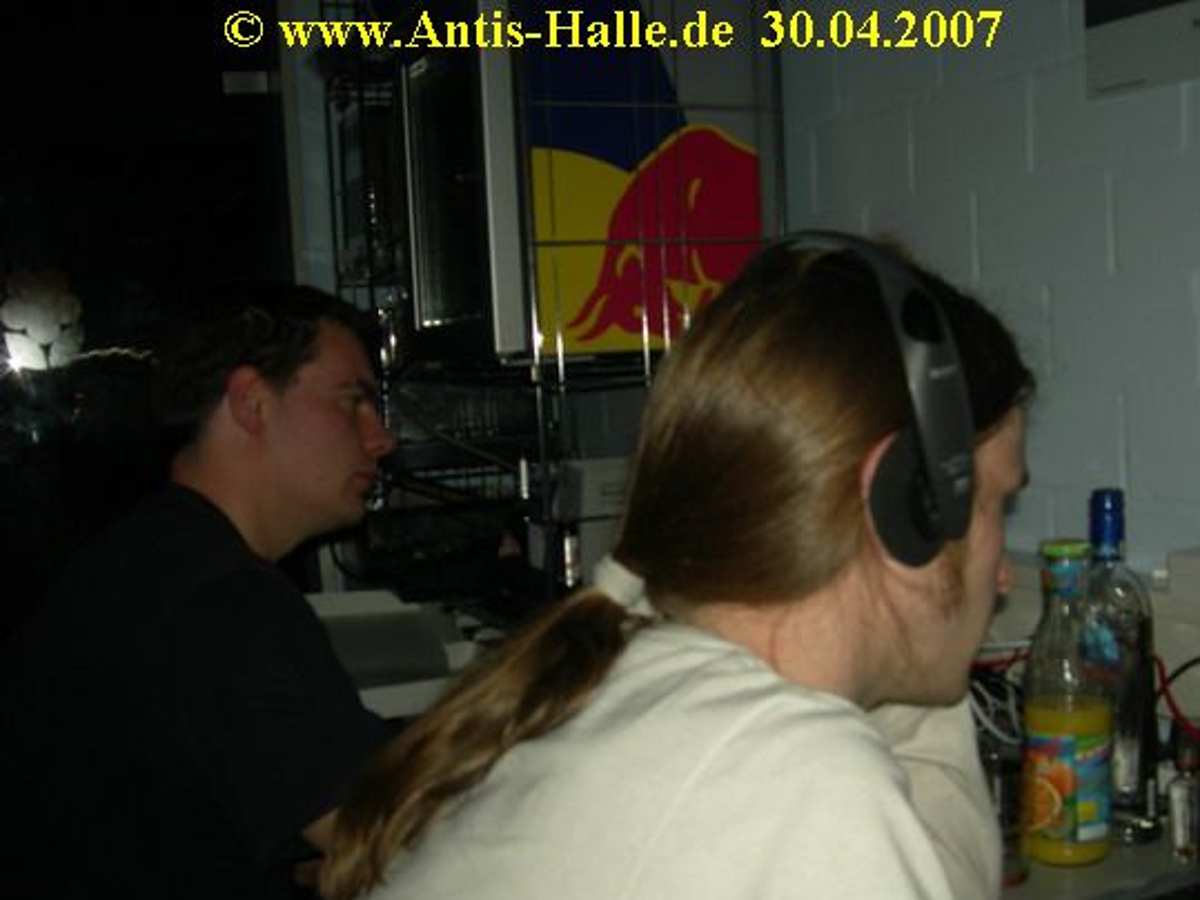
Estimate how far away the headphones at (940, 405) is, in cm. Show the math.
Opposite edges: (810, 229), (926, 564)
Physical size ≈ 19.0 cm
Size in pixels = √((926 − 810)² + (564 − 229)²) = 355 px
Focal length ≈ 1480 px
Distance = focal length × physical size ÷ size in pixels = 1480 × 19.0 ÷ 355 = 79.2 cm
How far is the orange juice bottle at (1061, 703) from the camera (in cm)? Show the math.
Opposite edges: (1067, 541), (1067, 868)
Physical size ≈ 29.3 cm
Size in pixels = 868 − 541 = 327 px
Distance = focal length × physical size ÷ size in pixels = 1480 × 29.3 ÷ 327 = 132.6 cm
